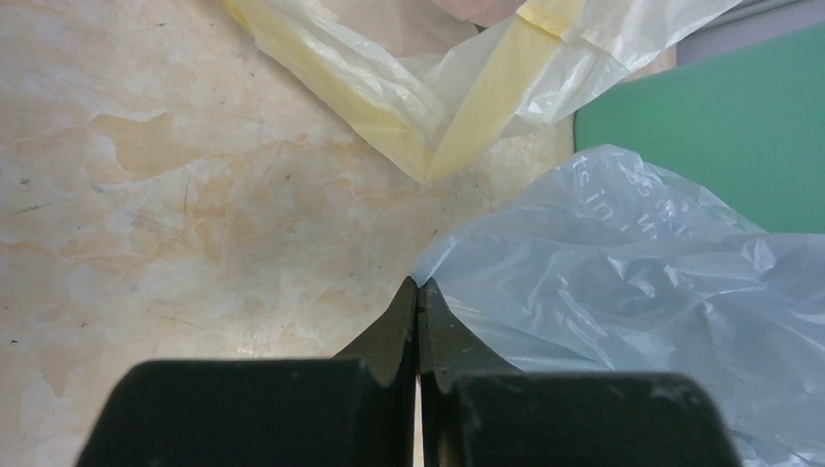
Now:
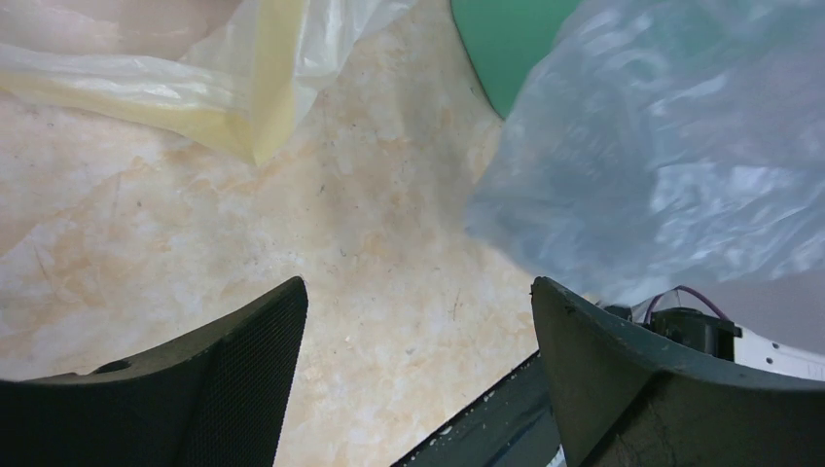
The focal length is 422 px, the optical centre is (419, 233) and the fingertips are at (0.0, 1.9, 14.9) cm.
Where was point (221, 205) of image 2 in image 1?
[351, 209]
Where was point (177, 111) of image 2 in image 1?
[370, 105]
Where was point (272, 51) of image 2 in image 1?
[498, 85]
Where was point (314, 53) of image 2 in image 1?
[543, 100]
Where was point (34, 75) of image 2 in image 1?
[287, 21]
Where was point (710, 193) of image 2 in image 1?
out of view
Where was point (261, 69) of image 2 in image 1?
[476, 97]
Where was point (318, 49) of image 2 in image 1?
[548, 98]
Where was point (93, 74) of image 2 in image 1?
[337, 41]
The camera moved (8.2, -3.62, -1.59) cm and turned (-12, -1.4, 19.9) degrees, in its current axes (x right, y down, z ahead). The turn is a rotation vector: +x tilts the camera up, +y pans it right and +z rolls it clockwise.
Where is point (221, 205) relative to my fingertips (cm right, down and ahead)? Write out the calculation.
In image 1: (351, 209)
Lens distortion: small
Without the rotation = (351, 209) rotated by (12, 1.4, -19.9) degrees = (340, 144)
Parallax in x = 340 - 221 = 119 px
Pixels from centre = 340 - 419 = -79 px
Depth = (focal length * move right - pixels from centre * move ahead) / parallax = (422 * 8.2 - (-79) * (-1.59)) / 119 = (3460.4 - 125.61) / 119 = 3334.79 / 119 = 28.0 cm
Right of the camera = (x - centre x) * depth / focal length = (221 - 419) * 28.0 / 422 = -13.1 cm
Down from the camera = (y - centre y) * depth / focal length = (205 - 233) * 28.0 / 422 = -1.9 cm
From the fingertips = (right, down, depth) - fingertips = (-13.1, -1.9, 28.0) - (0.0, 1.9, 14.9) = (-13.1, -3.8, 13.1) cm
Between the fingers? no
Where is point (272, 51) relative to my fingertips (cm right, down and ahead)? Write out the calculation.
In image 1: (498, 85)
Lens distortion: small
Without the rotation = (498, 85) rotated by (12, 1.4, -19.9) degrees = (440, -46)
Parallax in x = 440 - 272 = 168 px
Pixels from centre = 440 - 419 = 21 px
Depth = (focal length * move right - pixels from centre * move ahead) / parallax = (422 * 8.2 - 21 * (-1.59)) / 168 = (3460.4 - (-33.39)) / 168 = 3493.79 / 168 = 20.8 cm
Right of the camera = (x - centre x) * depth / focal length = (272 - 419) * 20.8 / 422 = -7.2 cm
Down from the camera = (y - centre y) * depth / focal length = (51 - 233) * 20.8 / 422 = -9.0 cm
From the fingertips = (right, down, depth) - fingertips = (-7.2, -9.0, 20.8) - (0.0, 1.9, 14.9) = (-7.2, -10.9, 5.9) cm
Between the fingers? no
